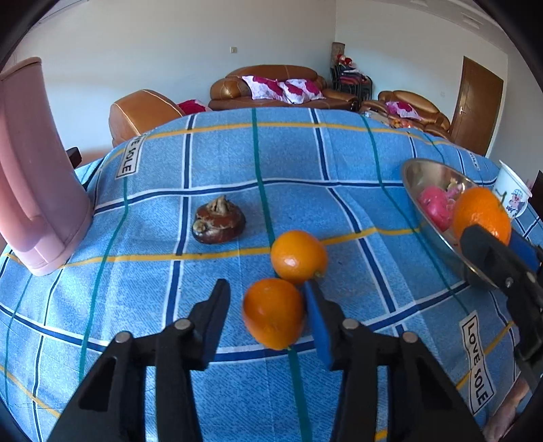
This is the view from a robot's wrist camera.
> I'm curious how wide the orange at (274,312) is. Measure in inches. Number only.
1.3
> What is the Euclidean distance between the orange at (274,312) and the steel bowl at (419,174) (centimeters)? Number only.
27.2
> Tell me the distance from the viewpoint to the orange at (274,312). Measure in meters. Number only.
0.100
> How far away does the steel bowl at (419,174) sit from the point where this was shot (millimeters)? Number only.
223
